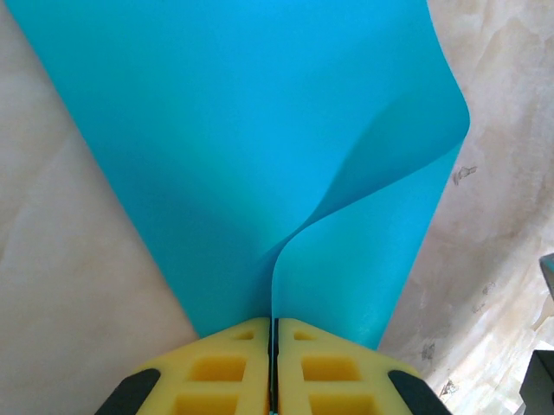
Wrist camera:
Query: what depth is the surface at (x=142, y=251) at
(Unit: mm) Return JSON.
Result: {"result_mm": 70}
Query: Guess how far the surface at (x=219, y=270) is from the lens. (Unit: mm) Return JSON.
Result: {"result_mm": 80}
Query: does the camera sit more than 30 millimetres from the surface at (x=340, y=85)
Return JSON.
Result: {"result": true}
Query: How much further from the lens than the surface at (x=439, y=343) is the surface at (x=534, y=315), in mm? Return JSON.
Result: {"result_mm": 57}
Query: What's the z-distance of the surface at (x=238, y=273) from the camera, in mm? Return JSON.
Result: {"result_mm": 83}
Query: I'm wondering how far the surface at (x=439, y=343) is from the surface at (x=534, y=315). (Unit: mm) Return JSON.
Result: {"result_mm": 105}
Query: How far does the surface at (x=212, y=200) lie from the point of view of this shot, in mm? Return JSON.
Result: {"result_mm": 75}
